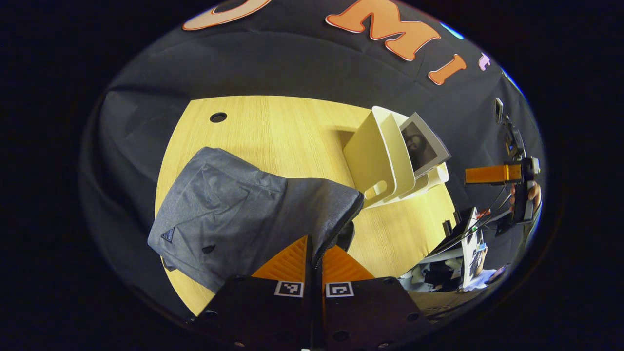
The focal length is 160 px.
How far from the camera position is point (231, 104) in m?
0.437

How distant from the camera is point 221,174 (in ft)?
0.959

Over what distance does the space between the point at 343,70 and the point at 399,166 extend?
41.8 centimetres

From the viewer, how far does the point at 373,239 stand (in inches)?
14.33

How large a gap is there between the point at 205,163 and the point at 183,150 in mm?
118

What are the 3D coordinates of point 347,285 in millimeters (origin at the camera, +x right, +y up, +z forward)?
(19, -63, 62)

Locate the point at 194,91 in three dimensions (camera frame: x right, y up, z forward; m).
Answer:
(-0.418, 0.354, 0.355)

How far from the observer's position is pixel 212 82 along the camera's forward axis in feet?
1.157

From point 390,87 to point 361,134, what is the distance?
391 mm

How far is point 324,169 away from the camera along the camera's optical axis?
0.422m

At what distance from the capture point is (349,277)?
74 mm

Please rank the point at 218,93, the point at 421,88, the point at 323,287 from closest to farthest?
the point at 323,287 < the point at 218,93 < the point at 421,88

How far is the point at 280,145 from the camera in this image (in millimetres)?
415

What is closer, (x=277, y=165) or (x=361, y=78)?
(x=277, y=165)

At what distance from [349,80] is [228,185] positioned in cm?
56.6

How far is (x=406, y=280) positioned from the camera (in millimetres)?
1060

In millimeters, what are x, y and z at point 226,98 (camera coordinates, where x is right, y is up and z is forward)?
(-306, 332, 441)

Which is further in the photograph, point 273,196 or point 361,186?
point 361,186

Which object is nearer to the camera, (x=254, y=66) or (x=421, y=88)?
(x=254, y=66)

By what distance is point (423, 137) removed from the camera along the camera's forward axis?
0.324m

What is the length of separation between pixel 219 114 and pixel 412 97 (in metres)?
0.857

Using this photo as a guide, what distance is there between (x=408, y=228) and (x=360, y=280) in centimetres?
47.9

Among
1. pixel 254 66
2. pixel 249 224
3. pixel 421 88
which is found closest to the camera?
pixel 249 224
